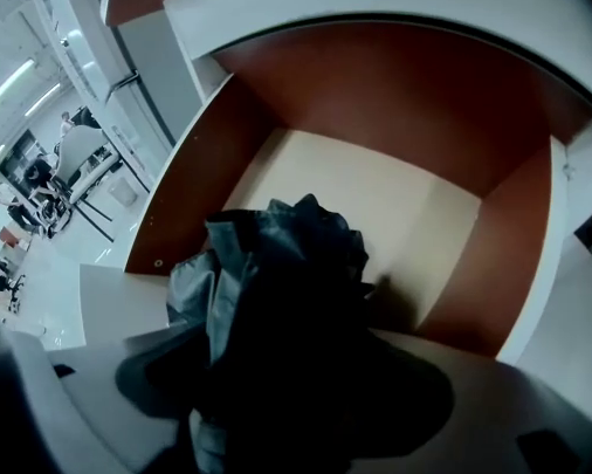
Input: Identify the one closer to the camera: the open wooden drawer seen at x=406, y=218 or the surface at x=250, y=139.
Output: The open wooden drawer seen at x=406, y=218.
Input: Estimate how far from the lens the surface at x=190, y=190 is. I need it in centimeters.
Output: 18.7 centimeters.
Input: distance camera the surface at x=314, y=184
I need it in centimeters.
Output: 19.7 centimeters.
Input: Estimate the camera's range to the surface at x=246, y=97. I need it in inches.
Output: 6.9 inches.
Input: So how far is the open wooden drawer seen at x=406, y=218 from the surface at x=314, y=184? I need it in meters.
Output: 0.103 meters.
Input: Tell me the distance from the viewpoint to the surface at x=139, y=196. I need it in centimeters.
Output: 118.6 centimeters.
